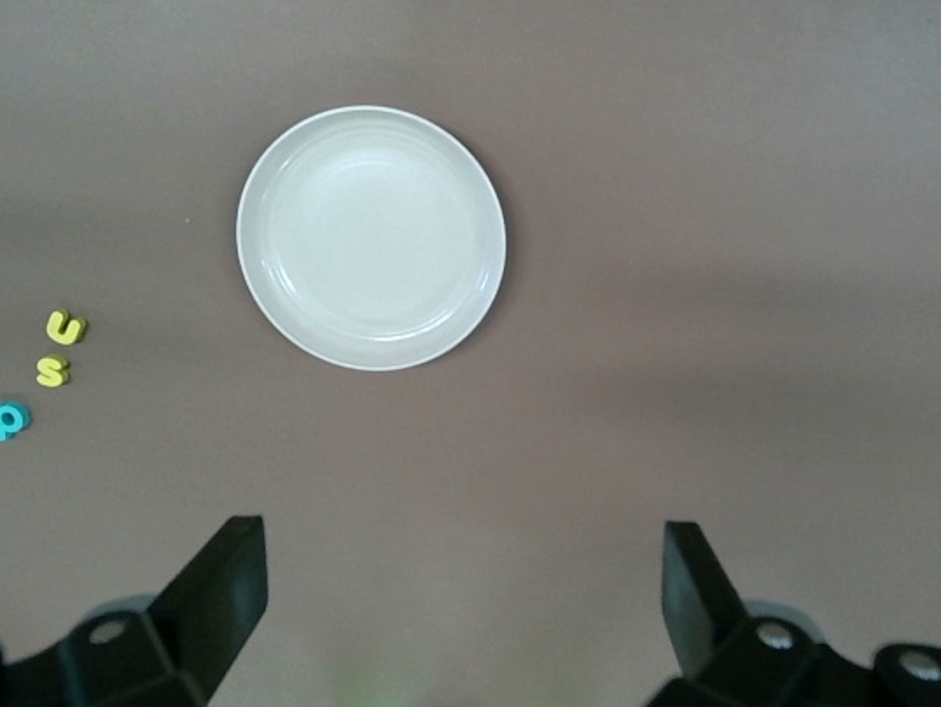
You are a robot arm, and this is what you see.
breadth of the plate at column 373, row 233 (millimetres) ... 199
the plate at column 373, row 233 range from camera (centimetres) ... 52
